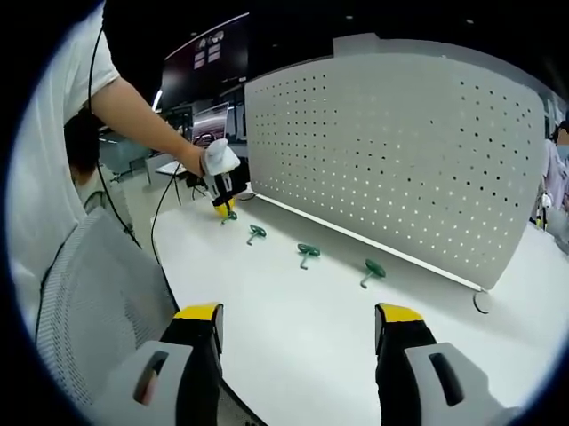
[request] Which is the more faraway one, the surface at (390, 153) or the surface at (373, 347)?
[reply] The surface at (390, 153).
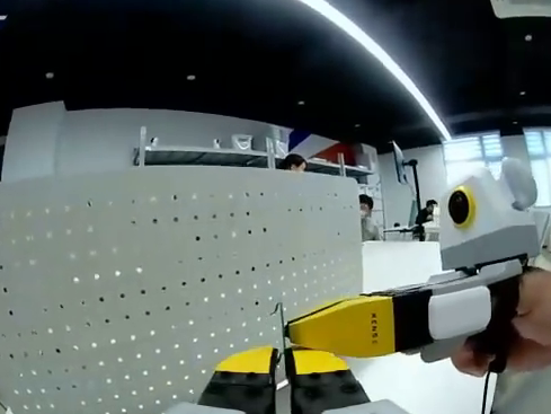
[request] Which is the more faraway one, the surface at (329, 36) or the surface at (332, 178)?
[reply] The surface at (329, 36).
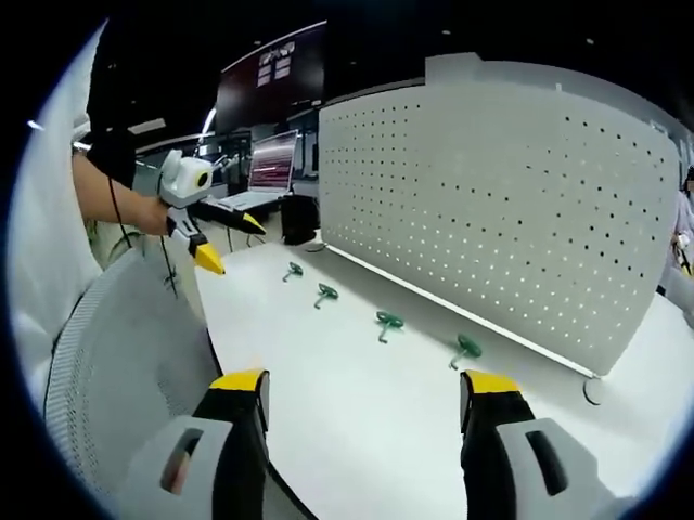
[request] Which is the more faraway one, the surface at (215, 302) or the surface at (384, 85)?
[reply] The surface at (384, 85).
